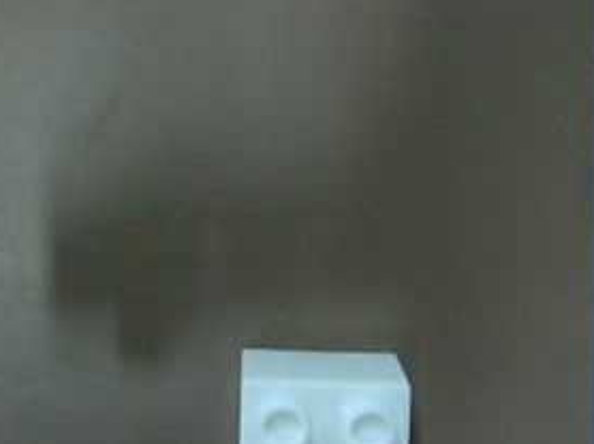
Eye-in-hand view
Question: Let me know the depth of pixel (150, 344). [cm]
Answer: roughly 18.3 centimeters

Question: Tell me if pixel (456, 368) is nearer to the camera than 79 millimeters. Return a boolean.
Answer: false

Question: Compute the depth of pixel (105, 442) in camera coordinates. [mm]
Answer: roughly 186 millimeters

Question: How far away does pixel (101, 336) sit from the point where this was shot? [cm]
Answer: roughly 18.2 centimeters

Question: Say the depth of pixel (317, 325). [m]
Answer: roughly 0.183 meters

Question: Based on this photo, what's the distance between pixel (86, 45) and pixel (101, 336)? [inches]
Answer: roughly 2.1 inches

